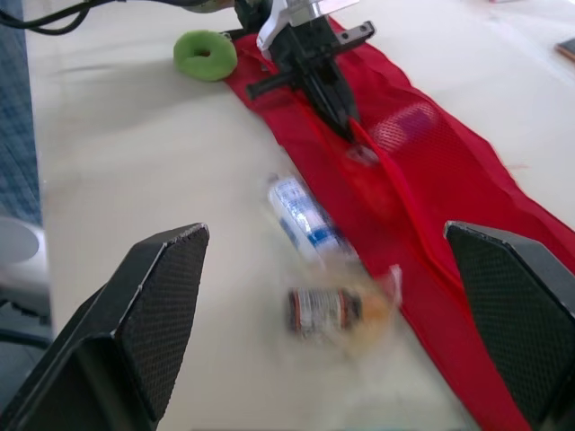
The depth of the spot at pixel column 560, row 378 is 0.060 m.
The Euclidean distance from the spot at pixel column 374, row 85 to the spot at pixel column 360, row 231 measures 0.177 m.
From the look of it, the spot at pixel column 85, row 96 is 0.337 m from the camera.
The distance between the lens and the spot at pixel column 374, row 85 is 0.357 m.
The photo places the spot at pixel column 78, row 198 at a depth of 0.270 m.
Along the optical axis, the spot at pixel column 341, row 151 is offset behind the spot at pixel column 360, row 231 by 0.042 m.
